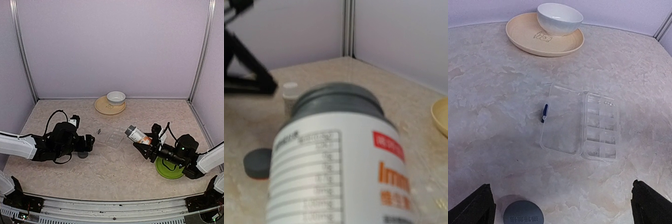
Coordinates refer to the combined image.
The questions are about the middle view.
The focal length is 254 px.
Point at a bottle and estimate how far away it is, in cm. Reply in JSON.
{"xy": [339, 170], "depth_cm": 6.9}
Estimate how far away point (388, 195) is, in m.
0.07
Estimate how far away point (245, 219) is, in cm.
27.1
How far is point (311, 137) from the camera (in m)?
0.08
